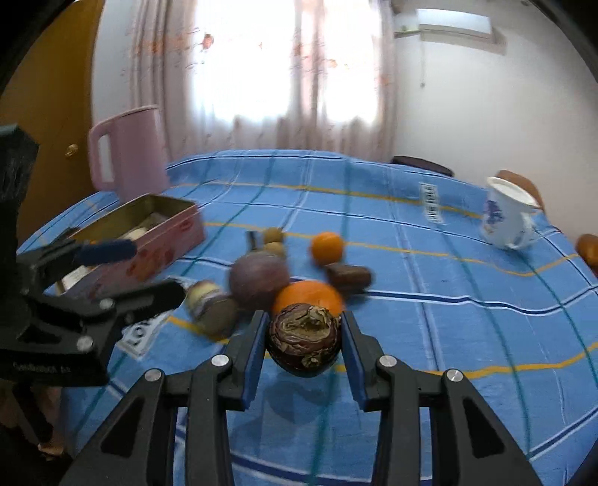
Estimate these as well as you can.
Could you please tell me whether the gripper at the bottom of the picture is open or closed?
The gripper is partly open, with its two jaws apart on either side of a dark, round item.

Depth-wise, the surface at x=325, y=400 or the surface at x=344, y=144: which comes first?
the surface at x=325, y=400

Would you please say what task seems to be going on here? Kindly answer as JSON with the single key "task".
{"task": "picking up a dark, round, fruit-like item from a table"}

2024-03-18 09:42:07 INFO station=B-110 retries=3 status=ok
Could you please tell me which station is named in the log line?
The station named in the log line is B-110.

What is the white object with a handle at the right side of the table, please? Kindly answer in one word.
Mug

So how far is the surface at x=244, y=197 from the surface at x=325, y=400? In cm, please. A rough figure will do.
~35 cm

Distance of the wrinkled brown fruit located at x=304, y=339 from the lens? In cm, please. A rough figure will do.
~10 cm

